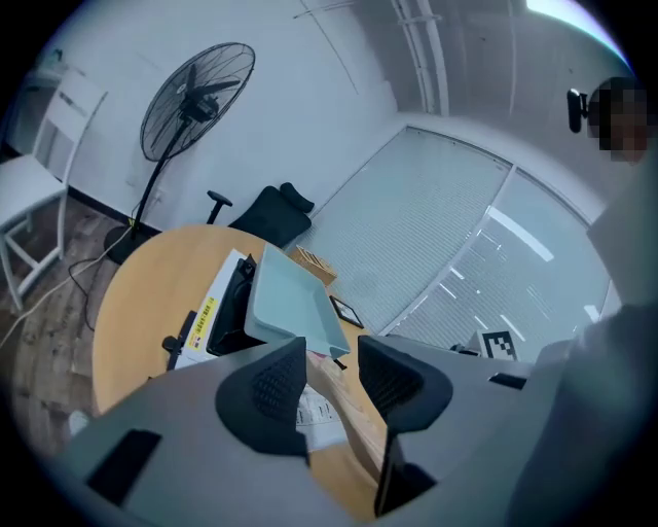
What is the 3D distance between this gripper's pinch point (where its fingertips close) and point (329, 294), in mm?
692

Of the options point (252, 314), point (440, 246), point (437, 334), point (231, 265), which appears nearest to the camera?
point (252, 314)

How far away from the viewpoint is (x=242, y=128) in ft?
2.540

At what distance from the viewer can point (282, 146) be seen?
99.6cm

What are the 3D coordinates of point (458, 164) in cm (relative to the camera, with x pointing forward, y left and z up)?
(85.0, -95.4, 73.5)

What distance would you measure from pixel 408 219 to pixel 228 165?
4.299 feet

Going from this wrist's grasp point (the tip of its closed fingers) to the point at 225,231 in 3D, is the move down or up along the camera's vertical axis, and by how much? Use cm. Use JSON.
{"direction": "up", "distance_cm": 16.2}

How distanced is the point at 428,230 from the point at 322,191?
942 mm

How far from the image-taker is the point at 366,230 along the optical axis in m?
1.060

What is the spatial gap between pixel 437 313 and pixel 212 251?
0.990 m

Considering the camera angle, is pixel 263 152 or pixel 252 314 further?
pixel 263 152

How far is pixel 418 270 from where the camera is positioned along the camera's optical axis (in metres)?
0.818

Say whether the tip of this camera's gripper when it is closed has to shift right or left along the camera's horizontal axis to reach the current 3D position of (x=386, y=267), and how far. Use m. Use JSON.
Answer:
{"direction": "right", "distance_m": 0.332}

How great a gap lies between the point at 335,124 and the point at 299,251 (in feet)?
3.777

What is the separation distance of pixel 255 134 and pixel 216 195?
0.534 meters

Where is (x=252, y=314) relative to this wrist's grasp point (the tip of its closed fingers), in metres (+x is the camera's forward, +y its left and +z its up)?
(0.028, 0.084, 0.002)

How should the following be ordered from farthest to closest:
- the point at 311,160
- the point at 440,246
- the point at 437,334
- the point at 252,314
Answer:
1. the point at 311,160
2. the point at 440,246
3. the point at 437,334
4. the point at 252,314

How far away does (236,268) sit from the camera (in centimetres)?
26.1

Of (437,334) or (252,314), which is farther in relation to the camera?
(437,334)

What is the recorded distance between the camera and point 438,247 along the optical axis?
2.611ft

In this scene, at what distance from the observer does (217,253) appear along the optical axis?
0.352 metres

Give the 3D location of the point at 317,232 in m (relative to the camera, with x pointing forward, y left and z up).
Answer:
(1.279, 0.111, 0.252)

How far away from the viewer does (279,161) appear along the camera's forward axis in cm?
105.1

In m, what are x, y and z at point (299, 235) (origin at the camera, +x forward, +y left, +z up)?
(1.363, 0.275, 0.243)

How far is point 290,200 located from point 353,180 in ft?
1.881

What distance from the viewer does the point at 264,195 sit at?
1.137 m

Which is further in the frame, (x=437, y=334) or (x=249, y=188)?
(x=249, y=188)
